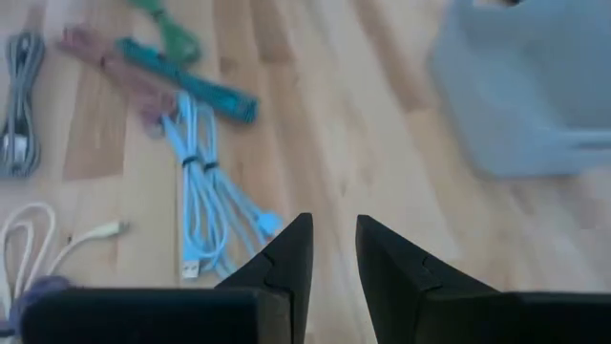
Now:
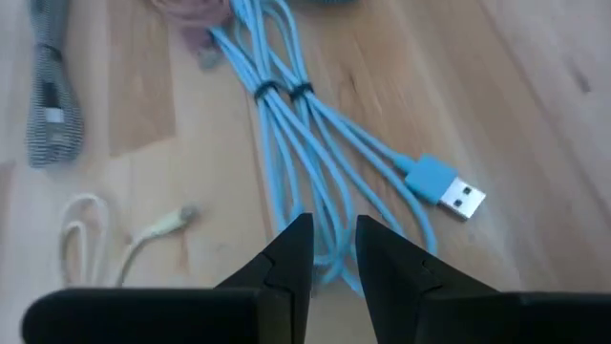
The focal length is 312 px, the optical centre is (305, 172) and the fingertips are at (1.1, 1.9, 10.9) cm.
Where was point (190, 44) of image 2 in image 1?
[144, 121]
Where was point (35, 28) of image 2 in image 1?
[14, 75]
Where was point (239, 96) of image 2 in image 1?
[171, 161]
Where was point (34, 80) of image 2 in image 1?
[8, 115]
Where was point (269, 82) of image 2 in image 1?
[194, 157]
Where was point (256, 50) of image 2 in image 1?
[189, 136]
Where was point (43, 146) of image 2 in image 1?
[7, 165]
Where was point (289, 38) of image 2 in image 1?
[210, 135]
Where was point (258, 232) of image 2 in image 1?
[169, 244]
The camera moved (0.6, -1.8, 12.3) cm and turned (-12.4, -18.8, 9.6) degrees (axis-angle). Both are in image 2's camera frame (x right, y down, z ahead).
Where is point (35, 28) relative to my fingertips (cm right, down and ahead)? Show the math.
Match in image 1: (14, 75)
Lens distortion: small
Without the rotation = (14, 75) rotated by (12.4, 18.8, -9.6) degrees = (138, 62)
Parallax in x = 138 - 35 = 103 px
Pixels from centre = 138 - 305 = -167 px
Depth = (focal length * move right - pixels from centre * move ahead) / parallax = (312 * 0.6 - (-167) * 12.3) / 103 = (187.2 - (-2054.1)) / 103 = 2241.3 / 103 = 21.8 cm
Right of the camera ≈ -19.1 cm
Down from the camera ≈ -10.1 cm
From the fingertips = (right, down, depth) - fingertips = (-19.1, -10.1, 21.8) - (1.1, 1.9, 10.9) = (-20.2, -12.0, 10.9) cm
If I closed now, would that point be between the fingertips? no
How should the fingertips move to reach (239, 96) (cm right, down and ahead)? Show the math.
Match in image 1: (171, 161)
Lens distortion: small
Without the rotation = (171, 161) rotated by (12.4, 18.8, -9.6) degrees = (273, 108)
Parallax in x = 273 - 239 = 34 px
Pixels from centre = 273 - 305 = -32 px
Depth = (focal length * move right - pixels from centre * move ahead) / parallax = (312 * 0.6 - (-32) * 12.3) / 34 = (187.2 - (-393.6)) / 34 = 580.8 / 34 = 17.1 cm
Right of the camera = (x - centre x) * depth / focal length = (239 - 305) * 17.1 / 312 = -3.6 cm
Down from the camera = (y - centre y) * depth / focal length = (96 - 172) * 17.1 / 312 = -4.2 cm
From the fingertips = (right, down, depth) - fingertips = (-3.6, -4.2, 17.1) - (1.1, 1.9, 10.9) = (-4.7, -6.1, 6.2) cm
If I closed now, would that point be between the fingertips? no
